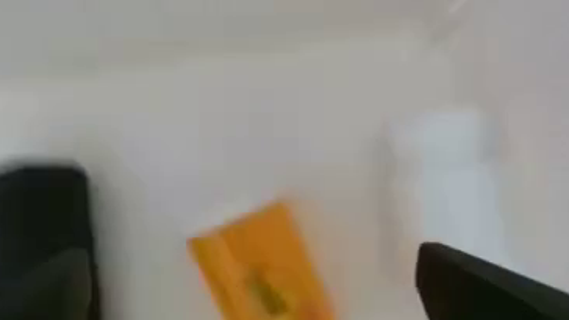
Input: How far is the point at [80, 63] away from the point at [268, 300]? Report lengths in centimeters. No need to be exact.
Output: 13 centimeters.
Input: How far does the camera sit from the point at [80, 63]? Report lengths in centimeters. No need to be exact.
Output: 21 centimeters.
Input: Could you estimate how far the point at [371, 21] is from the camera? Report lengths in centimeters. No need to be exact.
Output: 22 centimeters.
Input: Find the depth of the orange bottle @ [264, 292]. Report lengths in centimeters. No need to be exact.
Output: 20 centimeters.
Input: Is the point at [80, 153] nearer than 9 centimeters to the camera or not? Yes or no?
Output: No.
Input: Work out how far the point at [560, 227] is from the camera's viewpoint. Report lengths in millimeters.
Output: 215 millimeters.
